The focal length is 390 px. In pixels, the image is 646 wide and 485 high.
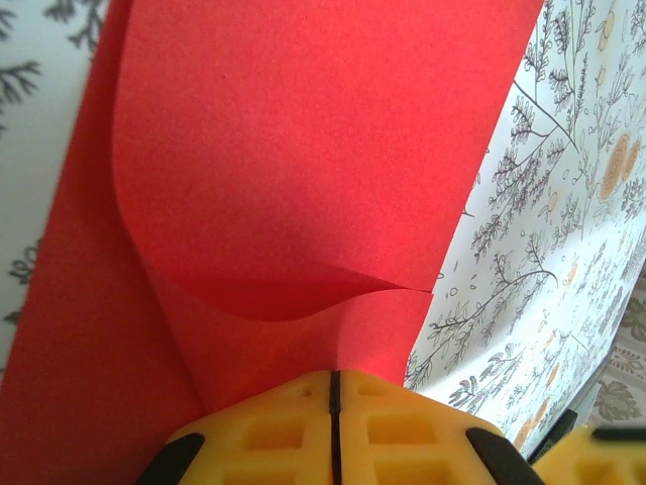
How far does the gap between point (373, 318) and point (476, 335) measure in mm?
77

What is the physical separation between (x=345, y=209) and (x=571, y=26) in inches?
4.33

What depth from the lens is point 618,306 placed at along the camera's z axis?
0.457 metres

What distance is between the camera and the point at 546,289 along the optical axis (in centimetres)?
20.8

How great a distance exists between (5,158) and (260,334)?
47mm

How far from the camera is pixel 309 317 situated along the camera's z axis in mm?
82

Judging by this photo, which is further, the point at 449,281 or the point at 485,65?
the point at 449,281

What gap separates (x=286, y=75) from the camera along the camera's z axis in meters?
0.061

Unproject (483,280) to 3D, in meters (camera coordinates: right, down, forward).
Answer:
(0.057, 0.014, 0.143)

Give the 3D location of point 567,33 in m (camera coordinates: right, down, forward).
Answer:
(0.079, -0.068, 0.127)

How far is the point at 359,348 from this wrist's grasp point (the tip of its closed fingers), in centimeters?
1.1

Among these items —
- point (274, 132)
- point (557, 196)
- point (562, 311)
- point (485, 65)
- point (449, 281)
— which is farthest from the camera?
point (562, 311)

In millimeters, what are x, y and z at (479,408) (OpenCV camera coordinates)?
(75, 81, 191)

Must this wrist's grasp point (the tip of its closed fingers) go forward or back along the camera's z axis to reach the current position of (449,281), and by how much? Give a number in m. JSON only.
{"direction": "forward", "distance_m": 0.029}

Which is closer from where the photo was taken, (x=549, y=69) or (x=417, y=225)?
(x=417, y=225)

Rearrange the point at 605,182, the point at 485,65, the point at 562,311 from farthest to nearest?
1. the point at 562,311
2. the point at 605,182
3. the point at 485,65

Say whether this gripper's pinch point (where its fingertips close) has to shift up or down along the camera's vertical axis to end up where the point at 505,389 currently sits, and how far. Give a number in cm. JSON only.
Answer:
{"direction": "down", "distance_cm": 4.5}

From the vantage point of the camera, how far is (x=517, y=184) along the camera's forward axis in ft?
0.446

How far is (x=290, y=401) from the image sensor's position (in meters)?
0.075

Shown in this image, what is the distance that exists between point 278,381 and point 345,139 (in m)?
0.050

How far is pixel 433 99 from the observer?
0.089 meters

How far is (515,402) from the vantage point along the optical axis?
240 mm

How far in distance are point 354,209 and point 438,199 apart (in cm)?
3.2

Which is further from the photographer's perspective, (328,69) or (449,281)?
(449,281)

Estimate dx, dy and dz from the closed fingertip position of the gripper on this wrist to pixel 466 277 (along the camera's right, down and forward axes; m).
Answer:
(0.045, -0.023, 0.038)

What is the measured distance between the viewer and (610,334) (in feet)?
1.608
